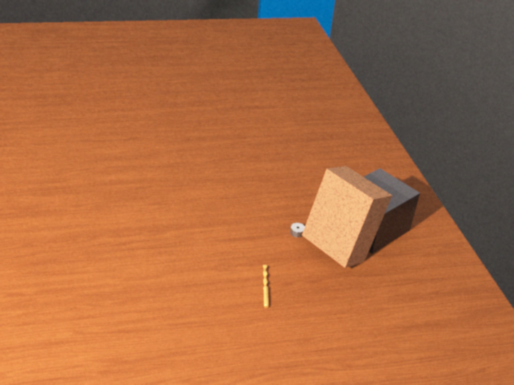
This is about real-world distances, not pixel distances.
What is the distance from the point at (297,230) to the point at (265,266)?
approximately 3.6 inches
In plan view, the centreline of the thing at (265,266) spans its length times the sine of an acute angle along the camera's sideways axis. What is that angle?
approximately 4°
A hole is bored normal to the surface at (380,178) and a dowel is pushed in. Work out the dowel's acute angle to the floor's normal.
approximately 0°
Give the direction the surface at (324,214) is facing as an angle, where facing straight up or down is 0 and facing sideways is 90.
approximately 73°
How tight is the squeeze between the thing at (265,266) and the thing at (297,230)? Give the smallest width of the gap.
approximately 3.2 inches
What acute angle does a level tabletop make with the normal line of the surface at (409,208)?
approximately 0°
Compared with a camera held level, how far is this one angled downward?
approximately 37°
